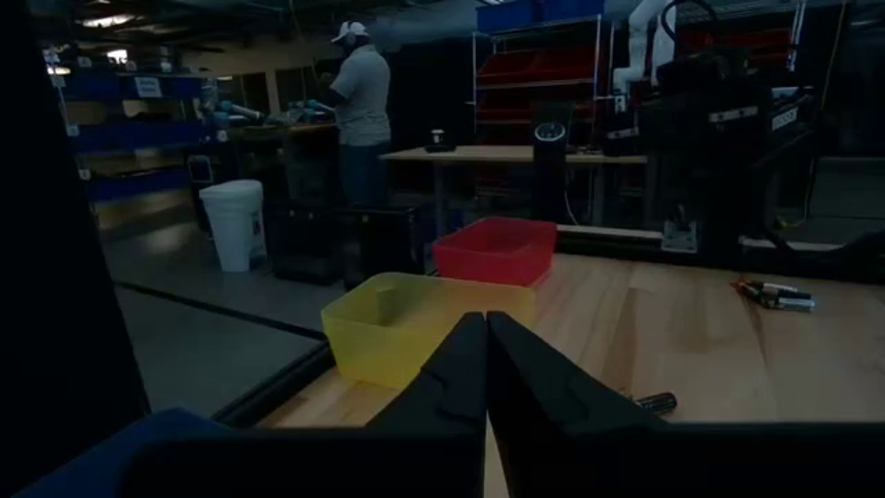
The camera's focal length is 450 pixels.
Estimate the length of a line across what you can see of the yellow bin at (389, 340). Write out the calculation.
Physical size ≈ 16.7 cm
Edge pixels: (336, 357), (488, 283)
Apparent size = sqrt((488 - 336)^2 + (357 - 283)^2) = 169 px
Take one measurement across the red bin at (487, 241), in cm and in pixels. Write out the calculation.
Physical size ≈ 17.4 cm
Edge pixels: (435, 243), (550, 255)
Apparent size = sqrt((550 - 435)^2 + (255 - 243)^2) = 116 px
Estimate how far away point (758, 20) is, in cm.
290.7
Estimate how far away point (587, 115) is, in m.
3.599
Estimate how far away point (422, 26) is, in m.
4.168
